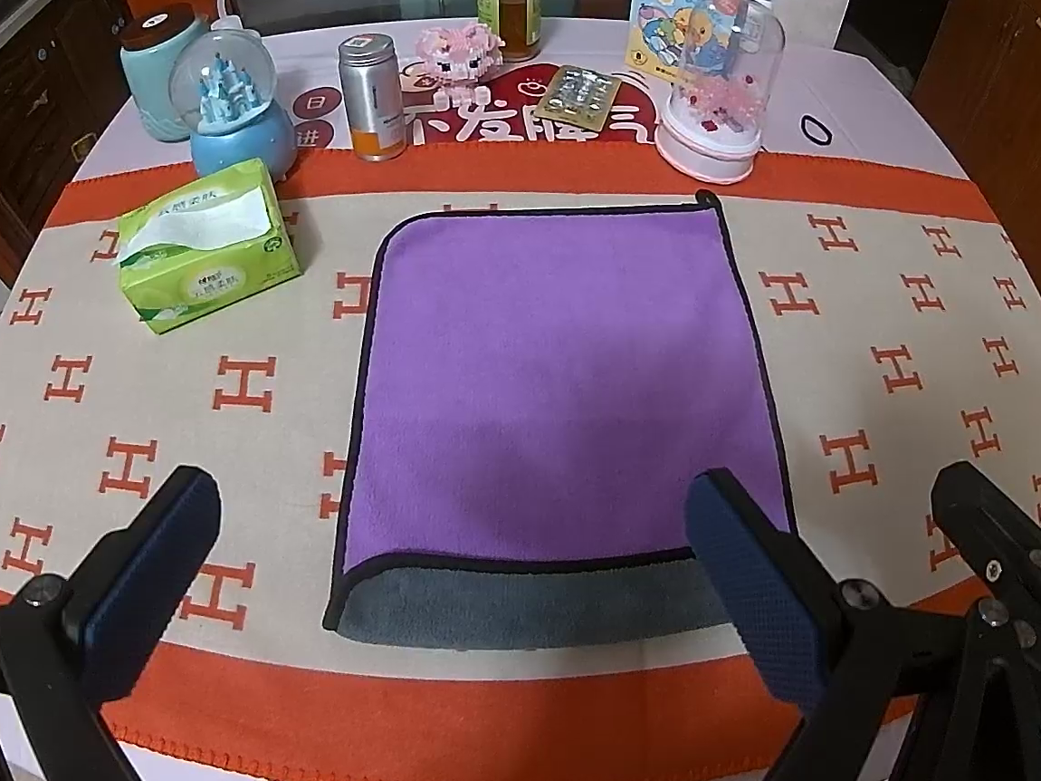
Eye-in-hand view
Q: Suppose this photo were printed on window glass so it reads correctly from indoors. Seen from indoors, is the pill strip to the left or right of the snow globe? Return JSON.
A: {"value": "right"}
Q: Which way, left or right in the image, would the pill strip be shoved if the snow globe were pushed straight into it? Return JSON.
A: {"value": "right"}
Q: Which side should I shove the domed ornament from, right or left, so it slides out of the frame across the more distant side edge? Return JSON.
A: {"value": "right"}
